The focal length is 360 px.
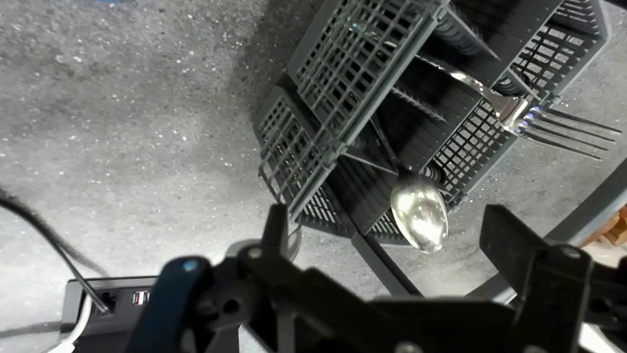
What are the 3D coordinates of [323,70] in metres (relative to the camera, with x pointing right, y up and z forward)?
(0.005, 0.075, 0.252)

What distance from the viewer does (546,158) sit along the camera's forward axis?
57.6 centimetres

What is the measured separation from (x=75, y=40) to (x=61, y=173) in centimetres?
10.8

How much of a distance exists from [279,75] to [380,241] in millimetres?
161

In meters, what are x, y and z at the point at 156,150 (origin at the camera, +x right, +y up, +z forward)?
(-0.133, 0.023, 0.300)

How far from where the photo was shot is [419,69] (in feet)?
0.904

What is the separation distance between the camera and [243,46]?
0.274 meters

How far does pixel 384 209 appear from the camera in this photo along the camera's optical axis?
276mm

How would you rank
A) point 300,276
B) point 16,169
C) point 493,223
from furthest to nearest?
point 16,169
point 493,223
point 300,276

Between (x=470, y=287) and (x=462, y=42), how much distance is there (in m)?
0.725

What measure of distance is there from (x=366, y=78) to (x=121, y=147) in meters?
0.200

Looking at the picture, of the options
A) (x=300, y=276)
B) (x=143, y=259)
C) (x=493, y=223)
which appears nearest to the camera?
(x=300, y=276)

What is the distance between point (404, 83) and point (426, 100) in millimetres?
26

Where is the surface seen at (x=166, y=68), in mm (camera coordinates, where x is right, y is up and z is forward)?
(-109, 79, 262)

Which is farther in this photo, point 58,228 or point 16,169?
point 58,228

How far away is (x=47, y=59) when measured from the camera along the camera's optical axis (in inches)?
9.07

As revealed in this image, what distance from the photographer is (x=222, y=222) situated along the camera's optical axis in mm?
382

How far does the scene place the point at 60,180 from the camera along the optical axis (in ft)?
0.930

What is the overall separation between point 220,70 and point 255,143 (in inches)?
3.07

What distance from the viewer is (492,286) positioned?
170 mm

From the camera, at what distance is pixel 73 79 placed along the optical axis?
24.3cm

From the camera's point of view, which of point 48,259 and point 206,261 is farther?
point 48,259

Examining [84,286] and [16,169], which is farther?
[84,286]
